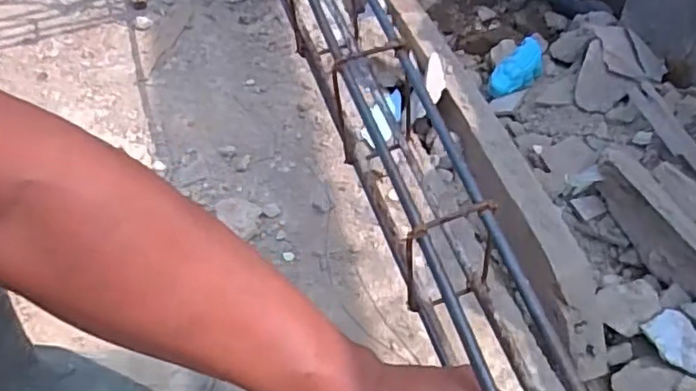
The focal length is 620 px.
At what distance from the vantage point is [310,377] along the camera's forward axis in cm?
38.4

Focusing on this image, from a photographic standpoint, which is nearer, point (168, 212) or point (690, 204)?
point (168, 212)

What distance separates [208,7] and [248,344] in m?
0.817

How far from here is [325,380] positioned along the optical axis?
0.387m

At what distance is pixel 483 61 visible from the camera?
1084 millimetres

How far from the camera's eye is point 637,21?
3.205 ft

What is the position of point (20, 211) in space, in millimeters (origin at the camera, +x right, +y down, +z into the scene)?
(-150, 6, 302)

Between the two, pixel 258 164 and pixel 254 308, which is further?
pixel 258 164

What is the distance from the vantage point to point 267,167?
2.887 ft

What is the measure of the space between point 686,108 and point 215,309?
77.9 centimetres

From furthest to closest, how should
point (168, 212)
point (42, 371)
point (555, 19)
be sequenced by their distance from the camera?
point (555, 19) > point (42, 371) > point (168, 212)

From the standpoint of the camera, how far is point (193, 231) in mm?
353

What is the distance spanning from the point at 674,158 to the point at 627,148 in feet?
0.212

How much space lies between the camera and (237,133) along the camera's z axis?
0.904 meters

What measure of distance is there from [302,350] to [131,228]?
12.6 cm

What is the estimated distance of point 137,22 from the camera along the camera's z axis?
103.5cm

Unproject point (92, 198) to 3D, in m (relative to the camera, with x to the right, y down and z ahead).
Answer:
(-0.123, 0.000, 0.312)

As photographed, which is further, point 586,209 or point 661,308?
point 586,209

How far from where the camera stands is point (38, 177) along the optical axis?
302mm

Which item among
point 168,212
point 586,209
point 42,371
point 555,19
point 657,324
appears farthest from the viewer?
point 555,19

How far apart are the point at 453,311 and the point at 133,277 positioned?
0.685 ft

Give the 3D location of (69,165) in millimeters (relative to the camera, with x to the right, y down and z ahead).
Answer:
(-133, -16, 310)

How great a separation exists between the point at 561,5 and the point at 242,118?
665 millimetres
